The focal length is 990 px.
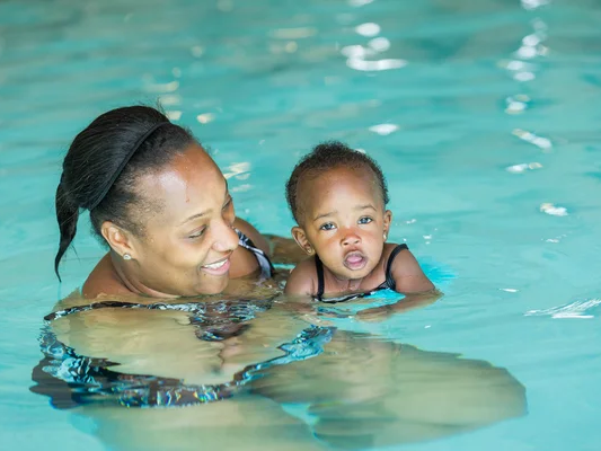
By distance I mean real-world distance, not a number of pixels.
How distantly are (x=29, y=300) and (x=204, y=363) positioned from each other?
1.43 meters

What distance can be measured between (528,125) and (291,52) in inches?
114

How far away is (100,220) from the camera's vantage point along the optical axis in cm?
358

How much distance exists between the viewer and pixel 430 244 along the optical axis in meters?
4.80

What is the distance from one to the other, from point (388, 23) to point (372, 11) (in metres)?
0.50

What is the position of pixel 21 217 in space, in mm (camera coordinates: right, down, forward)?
(-1535, -47, 5476)

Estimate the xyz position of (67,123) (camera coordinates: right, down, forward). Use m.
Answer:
(-1.64, -0.72, 6.99)

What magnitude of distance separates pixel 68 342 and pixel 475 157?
3064 mm

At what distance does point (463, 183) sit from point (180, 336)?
2471 millimetres

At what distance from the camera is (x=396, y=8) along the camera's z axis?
962 centimetres

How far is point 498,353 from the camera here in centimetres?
359

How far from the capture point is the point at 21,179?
598cm

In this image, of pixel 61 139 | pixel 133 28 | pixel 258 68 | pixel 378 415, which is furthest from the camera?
pixel 133 28

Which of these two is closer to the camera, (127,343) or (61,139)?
(127,343)

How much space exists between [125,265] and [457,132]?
3105 millimetres

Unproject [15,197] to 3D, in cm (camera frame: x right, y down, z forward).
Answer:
(-165, -16, 573)

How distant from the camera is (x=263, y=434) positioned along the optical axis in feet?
10.0

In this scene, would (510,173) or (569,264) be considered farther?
(510,173)

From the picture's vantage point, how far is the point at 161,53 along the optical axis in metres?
8.86

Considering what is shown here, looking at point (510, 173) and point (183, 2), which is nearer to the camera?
point (510, 173)

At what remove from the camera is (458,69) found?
24.9 feet

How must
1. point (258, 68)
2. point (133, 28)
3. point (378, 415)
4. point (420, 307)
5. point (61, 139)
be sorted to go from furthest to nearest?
point (133, 28), point (258, 68), point (61, 139), point (420, 307), point (378, 415)

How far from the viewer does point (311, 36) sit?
354 inches
